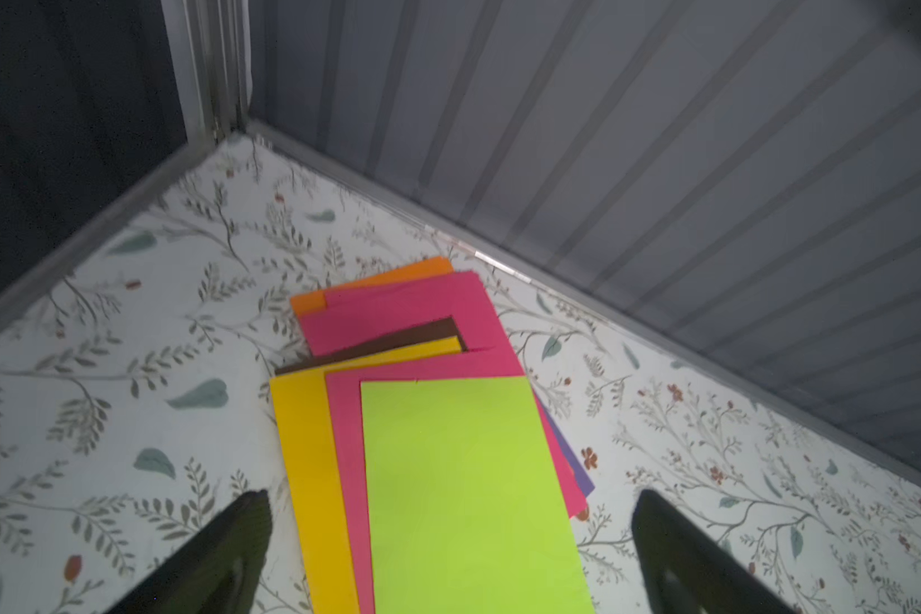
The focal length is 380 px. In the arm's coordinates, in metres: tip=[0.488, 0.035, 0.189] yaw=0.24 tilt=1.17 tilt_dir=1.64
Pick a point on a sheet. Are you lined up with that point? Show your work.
Sheet: pixel (471, 537)
Going straight down, the gripper lands at: (337, 568)
Gap right in the picture ≈ 0.085 m
Gap up in the picture ≈ 0.018 m
Picture right, in the arm's axes = (cos(yaw), sin(yaw)) = (cos(0.24), sin(0.24)) = (0.971, 0.238)
Picture up, in the arm's axes = (-sin(yaw), cos(yaw)) = (-0.238, 0.971)
Move = gap right × picture right + gap up × picture up = 0.085 × (0.971, 0.238) + 0.018 × (-0.238, 0.971) = (0.078, 0.038) m
Goal = tip + move = (0.488, 0.035) + (0.078, 0.038) = (0.566, 0.073) m
Distance to move = √(0.078² + 0.038²) = 0.087 m
Lined up (within 0.02 m)? 0.087 ≥ 0.02, so no
